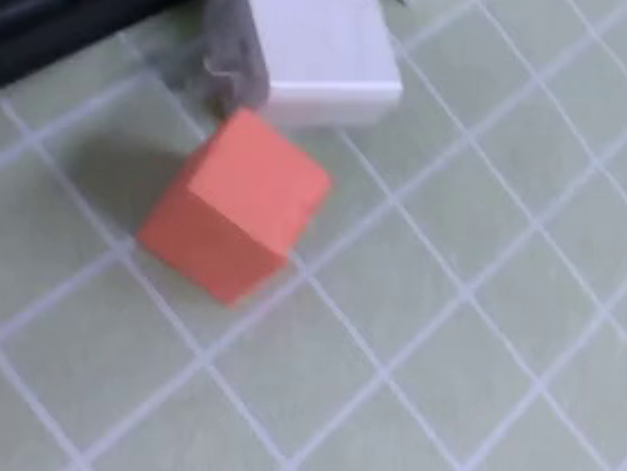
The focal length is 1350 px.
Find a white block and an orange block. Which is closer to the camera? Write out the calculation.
White block: at (306, 45), depth ≈ 41.5 cm
Orange block: at (235, 206), depth ≈ 36.8 cm
Depths: 36.8 < 41.5
Closer: orange block
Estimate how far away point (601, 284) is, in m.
0.479
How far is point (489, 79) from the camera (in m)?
0.495
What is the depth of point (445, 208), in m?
0.458
